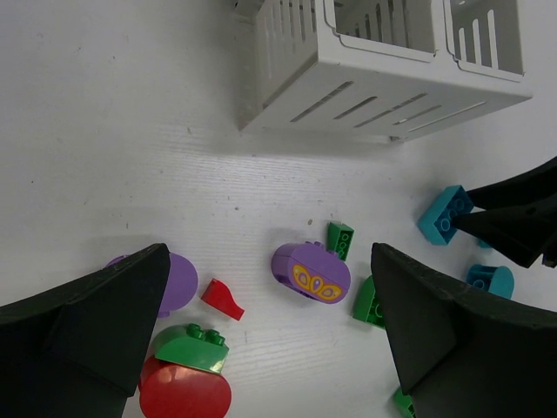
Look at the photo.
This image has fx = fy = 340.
**Question:** Relative to the gripper, how far over to the left or right is the green brick near (366,311) (millimeters)? A rough figure will do. Return JSON. Use signs: + is right.
**Answer:** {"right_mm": 84}

**Question:** Gripper needs to go left or right to reach the purple rounded lego near (312,270)? Return JSON.
**Answer:** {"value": "right"}

**Question:** Along the gripper's pointing direction, would the purple rounded lego near (312,270) lie beyond a 100mm advance? Return JSON.
**Answer:** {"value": false}

**Question:** How far is the small green lego near (339,234) displaced sideways from the gripper fingers (millimeters)? A rough figure will do. Return JSON. Count right as positive.
**Answer:** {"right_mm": 59}

